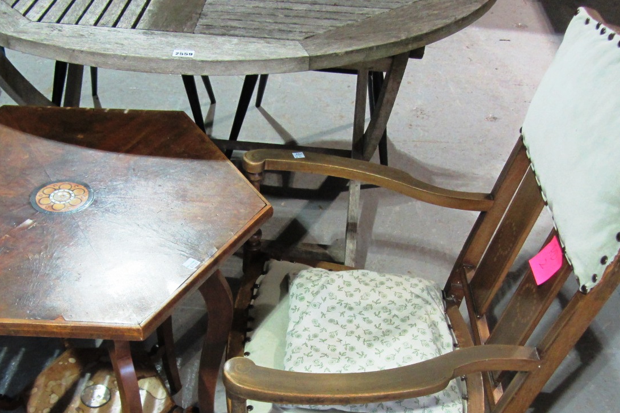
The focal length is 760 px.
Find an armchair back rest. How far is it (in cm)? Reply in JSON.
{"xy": [585, 190], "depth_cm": 108.1}
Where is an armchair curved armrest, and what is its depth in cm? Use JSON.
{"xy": [371, 381], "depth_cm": 110.2}
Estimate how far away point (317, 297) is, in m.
1.419
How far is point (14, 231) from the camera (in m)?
1.222
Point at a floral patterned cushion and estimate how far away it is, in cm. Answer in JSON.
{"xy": [369, 333], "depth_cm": 137.1}
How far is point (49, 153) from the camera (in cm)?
138.6
